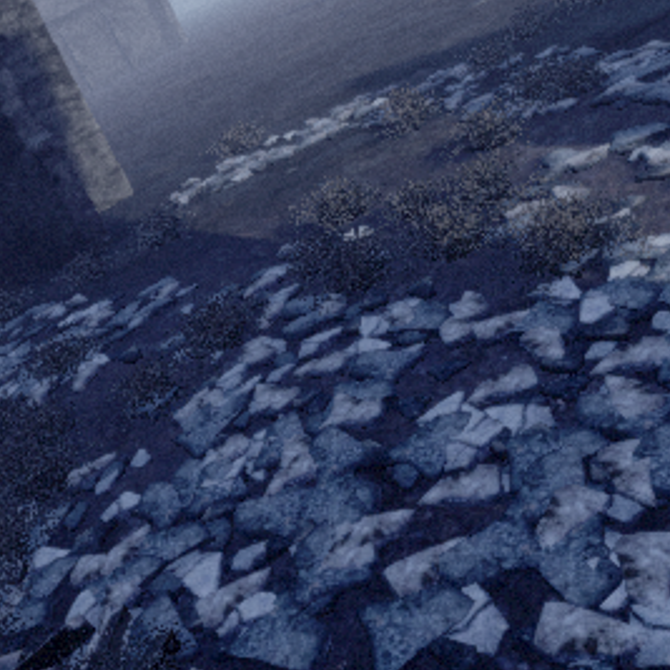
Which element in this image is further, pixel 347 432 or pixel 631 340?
pixel 347 432

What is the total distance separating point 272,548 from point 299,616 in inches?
27.9

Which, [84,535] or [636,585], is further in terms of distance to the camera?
[84,535]

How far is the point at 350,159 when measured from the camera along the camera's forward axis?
508 inches

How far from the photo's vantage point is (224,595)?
5.04 meters

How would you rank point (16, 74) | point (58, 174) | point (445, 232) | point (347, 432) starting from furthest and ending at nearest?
point (16, 74)
point (58, 174)
point (445, 232)
point (347, 432)

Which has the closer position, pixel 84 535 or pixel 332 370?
pixel 84 535

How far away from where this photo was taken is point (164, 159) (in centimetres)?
2056

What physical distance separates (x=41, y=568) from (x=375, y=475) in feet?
8.80

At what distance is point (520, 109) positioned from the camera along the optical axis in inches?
440

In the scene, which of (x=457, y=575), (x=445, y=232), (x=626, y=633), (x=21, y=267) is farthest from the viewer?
(x=21, y=267)

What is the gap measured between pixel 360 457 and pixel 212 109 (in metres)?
21.5

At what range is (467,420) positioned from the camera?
5605mm

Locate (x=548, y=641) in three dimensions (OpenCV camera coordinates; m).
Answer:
(0.95, 1.39, 3.95)

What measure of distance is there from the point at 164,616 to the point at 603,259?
4340 mm

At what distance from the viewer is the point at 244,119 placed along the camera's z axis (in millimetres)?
20730

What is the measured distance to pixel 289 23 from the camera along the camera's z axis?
135 ft

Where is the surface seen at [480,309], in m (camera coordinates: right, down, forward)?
(1.17, -0.24, 6.83)

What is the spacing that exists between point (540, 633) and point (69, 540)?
3.96 m

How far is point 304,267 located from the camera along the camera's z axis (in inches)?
364

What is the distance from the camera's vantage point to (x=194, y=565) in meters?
5.41

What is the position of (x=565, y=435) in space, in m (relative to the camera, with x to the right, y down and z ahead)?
(1.36, 0.58, 5.09)

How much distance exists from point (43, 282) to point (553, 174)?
9.55m
